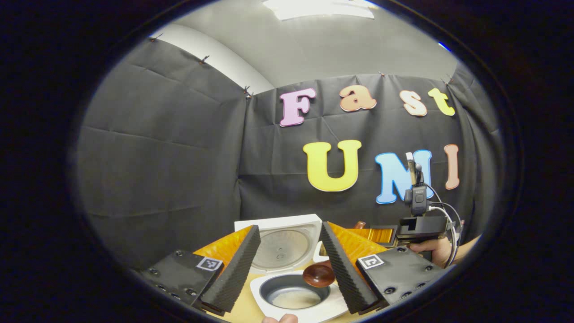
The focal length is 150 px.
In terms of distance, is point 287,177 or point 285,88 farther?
point 285,88

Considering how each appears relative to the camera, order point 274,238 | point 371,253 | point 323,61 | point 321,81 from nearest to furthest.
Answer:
point 371,253 < point 274,238 < point 321,81 < point 323,61

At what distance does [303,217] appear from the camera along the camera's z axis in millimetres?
396

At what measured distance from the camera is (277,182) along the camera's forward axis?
934 millimetres

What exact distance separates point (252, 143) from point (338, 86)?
0.842 m

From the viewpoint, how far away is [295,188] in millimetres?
882

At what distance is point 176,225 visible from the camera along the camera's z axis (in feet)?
1.742

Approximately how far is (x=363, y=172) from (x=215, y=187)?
0.922 metres

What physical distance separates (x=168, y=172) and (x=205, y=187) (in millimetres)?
276

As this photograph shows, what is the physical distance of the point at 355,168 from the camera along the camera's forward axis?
746 mm

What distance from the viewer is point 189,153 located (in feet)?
2.263

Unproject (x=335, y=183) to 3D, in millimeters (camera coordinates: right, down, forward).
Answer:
(273, 131, 782)

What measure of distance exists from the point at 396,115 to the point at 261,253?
103.6 cm

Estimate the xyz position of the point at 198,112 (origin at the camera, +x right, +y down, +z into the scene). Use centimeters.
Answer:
(-57.5, -37.0, 73.2)

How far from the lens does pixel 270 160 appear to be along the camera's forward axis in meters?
0.992

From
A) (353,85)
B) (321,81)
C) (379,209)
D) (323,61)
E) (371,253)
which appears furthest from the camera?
(323,61)

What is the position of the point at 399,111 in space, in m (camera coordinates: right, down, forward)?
(0.702, -0.374, 0.642)

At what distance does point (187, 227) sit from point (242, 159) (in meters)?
0.696

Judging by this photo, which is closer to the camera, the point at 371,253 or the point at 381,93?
the point at 371,253

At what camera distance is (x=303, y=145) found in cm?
92.4

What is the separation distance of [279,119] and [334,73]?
1.868 m

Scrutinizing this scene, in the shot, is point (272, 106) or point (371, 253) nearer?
point (371, 253)

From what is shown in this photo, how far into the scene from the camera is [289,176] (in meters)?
0.911
